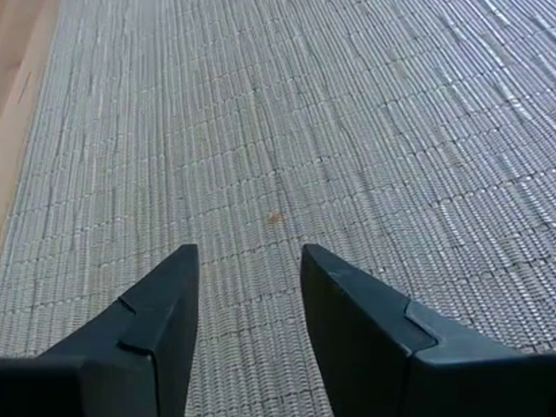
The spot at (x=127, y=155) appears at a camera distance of 21.8 centimetres.
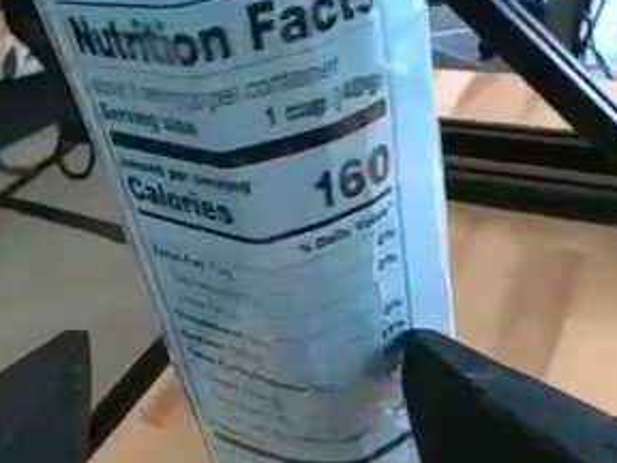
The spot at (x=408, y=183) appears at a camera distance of 10.7 centimetres.
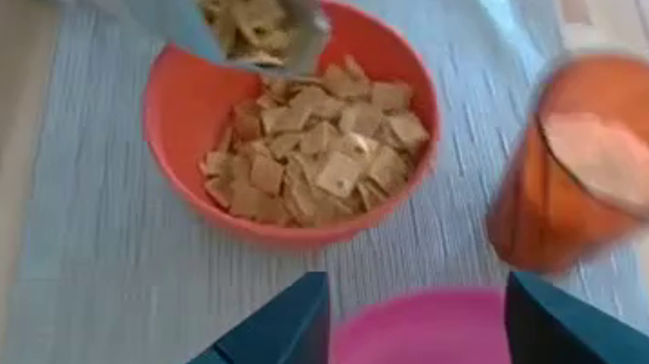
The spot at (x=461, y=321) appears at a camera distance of 31.0 centimetres.
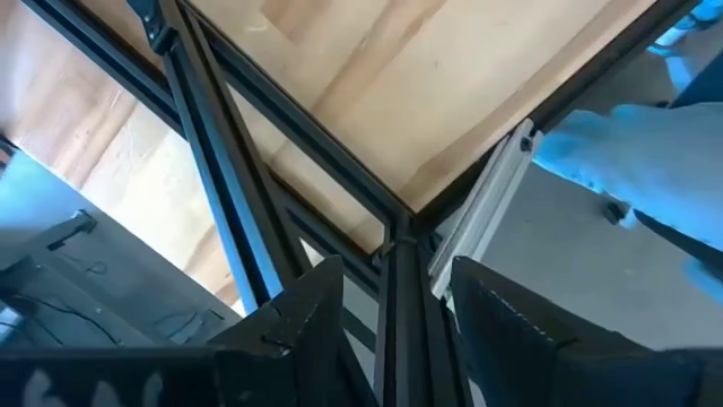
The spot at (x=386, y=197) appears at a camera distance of 28.1 centimetres.
